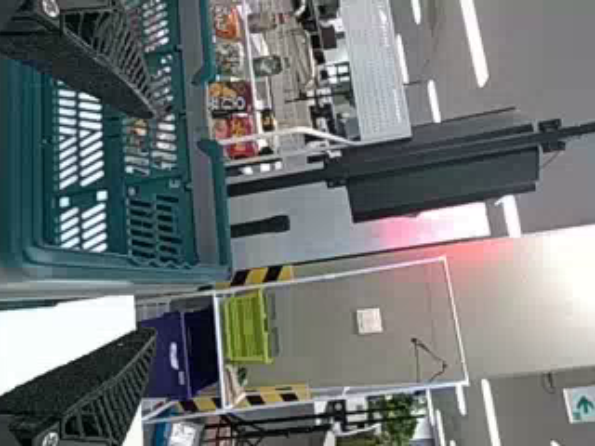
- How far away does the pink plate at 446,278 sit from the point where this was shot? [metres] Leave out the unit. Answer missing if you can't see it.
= missing
- Are the camera and the basket at 19,186 more than 0.4 m apart? True or false? Answer missing if you can't see it.
= false
- Would you say the spot at pixel 112,216 or the spot at pixel 289,300 is farther from the camera?
= spot at pixel 289,300
- How much distance separates the camera from the spot at pixel 551,402? [metres] Leave out the unit.
= 2.94
